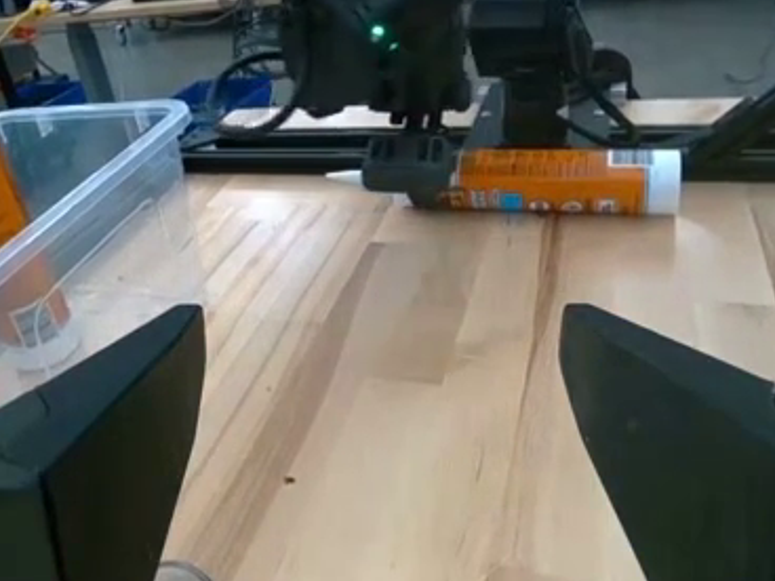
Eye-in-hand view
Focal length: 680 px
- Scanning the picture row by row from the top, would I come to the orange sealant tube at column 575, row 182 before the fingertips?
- Yep.
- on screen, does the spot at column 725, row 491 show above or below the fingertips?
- Below.
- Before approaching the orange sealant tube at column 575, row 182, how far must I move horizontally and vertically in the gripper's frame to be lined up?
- Right 176 mm and down 91 mm.
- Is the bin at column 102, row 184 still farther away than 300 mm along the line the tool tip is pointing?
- Nope.
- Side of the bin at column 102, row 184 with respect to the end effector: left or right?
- Left.
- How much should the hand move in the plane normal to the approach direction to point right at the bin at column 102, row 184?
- Left 127 mm and down 47 mm.
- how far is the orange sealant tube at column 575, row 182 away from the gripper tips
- About 441 mm.
